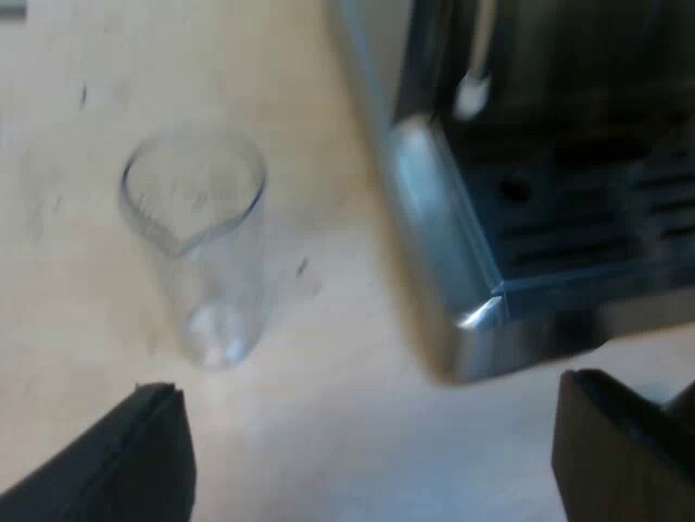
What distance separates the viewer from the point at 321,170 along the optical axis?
1.320 feet

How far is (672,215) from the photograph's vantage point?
331 millimetres

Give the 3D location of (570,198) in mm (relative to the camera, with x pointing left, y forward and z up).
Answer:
(-107, 332, 40)

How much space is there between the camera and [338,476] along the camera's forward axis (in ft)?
1.001

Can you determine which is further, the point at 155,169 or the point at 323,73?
the point at 323,73

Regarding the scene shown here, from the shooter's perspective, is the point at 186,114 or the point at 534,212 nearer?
the point at 534,212

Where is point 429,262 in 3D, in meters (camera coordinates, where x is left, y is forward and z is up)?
(-0.035, 0.312, 0.007)

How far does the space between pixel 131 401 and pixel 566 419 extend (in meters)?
0.073

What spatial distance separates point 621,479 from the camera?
0.313ft

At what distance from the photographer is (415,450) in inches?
12.37

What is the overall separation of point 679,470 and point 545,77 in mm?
311

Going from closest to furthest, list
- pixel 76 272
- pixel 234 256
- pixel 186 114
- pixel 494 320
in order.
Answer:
pixel 234 256
pixel 494 320
pixel 76 272
pixel 186 114

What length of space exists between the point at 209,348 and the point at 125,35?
0.821 ft

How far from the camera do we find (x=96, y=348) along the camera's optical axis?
32.9cm

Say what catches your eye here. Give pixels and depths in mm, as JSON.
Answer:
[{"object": "thin pale rod", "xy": [475, 82], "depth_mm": 310}, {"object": "brushed-metal espresso machine", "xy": [434, 207], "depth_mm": 325}]

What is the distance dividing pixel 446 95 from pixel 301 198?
0.103m

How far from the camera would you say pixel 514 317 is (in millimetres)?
296

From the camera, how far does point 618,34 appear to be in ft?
1.137
